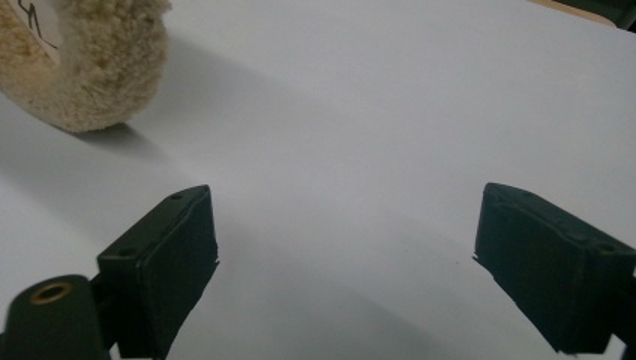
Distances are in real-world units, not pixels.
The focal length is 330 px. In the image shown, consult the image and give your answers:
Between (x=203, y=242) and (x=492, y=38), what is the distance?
1.017 feet

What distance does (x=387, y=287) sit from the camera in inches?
5.23

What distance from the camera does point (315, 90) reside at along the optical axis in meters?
0.204

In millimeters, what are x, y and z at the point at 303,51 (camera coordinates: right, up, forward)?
(-10, 90, 230)

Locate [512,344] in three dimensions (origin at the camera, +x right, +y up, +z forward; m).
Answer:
(0.076, -0.064, 0.126)

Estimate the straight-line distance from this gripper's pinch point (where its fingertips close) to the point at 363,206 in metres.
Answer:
0.045

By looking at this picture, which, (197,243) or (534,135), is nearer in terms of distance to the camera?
(197,243)

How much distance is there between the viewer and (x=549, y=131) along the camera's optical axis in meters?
0.216

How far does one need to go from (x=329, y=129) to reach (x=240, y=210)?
2.79 inches

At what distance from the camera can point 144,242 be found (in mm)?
65

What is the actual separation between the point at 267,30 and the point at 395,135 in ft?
0.418

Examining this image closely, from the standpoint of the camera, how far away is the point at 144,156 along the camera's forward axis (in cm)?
15.4

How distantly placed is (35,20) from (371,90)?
17.7 cm

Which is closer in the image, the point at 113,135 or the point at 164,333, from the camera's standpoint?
the point at 164,333

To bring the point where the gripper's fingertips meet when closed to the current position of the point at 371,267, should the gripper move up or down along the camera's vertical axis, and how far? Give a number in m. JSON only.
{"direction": "down", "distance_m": 0.030}

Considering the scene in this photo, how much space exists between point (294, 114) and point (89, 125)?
0.099 meters

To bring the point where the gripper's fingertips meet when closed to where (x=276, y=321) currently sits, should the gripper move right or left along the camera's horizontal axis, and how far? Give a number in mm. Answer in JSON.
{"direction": "left", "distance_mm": 24}

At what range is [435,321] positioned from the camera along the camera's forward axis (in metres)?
0.127

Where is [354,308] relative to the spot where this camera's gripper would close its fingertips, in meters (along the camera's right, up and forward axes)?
(0.006, -0.043, 0.013)

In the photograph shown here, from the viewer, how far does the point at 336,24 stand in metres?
0.261

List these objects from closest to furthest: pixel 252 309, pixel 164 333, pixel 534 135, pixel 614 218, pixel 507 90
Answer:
pixel 164 333 < pixel 252 309 < pixel 614 218 < pixel 534 135 < pixel 507 90

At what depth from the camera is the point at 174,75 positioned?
193mm

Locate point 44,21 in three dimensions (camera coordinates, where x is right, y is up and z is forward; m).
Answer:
(-0.124, 0.071, 0.147)

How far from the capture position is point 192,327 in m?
0.113

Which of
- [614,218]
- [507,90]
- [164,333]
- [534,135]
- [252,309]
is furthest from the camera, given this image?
[507,90]

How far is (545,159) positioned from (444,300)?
0.409 feet
